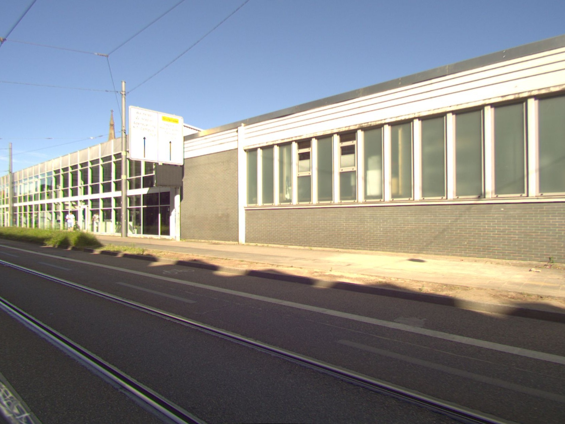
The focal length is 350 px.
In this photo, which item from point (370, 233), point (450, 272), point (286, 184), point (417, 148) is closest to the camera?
point (450, 272)

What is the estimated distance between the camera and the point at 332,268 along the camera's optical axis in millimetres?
9718

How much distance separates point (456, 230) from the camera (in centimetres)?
1090

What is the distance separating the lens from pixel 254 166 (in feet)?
54.8

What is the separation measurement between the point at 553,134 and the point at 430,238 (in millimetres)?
4182

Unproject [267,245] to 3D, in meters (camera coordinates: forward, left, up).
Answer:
(15.95, 0.70, -1.47)

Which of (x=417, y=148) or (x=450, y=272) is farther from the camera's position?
(x=417, y=148)

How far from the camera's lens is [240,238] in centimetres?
1686

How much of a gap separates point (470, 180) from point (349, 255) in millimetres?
4477

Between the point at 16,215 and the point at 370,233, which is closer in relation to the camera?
the point at 370,233

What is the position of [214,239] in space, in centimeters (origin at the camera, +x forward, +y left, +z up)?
(1834, 358, -140)

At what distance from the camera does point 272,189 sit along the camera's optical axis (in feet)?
51.7

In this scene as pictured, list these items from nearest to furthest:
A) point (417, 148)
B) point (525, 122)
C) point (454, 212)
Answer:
point (525, 122), point (454, 212), point (417, 148)

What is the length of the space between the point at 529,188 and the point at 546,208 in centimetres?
66

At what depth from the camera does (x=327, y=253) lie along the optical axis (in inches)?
528

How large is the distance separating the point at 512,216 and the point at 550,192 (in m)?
1.04

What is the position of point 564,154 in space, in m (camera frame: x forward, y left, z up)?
(9.35, -7.32, 1.44)

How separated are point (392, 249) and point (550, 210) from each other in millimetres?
4462

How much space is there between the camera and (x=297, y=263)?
1078 cm

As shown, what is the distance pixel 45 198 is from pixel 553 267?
41018 mm

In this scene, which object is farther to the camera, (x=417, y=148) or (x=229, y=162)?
(x=229, y=162)

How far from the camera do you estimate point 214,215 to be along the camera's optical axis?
1838 cm

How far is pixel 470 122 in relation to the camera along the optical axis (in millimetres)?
10817
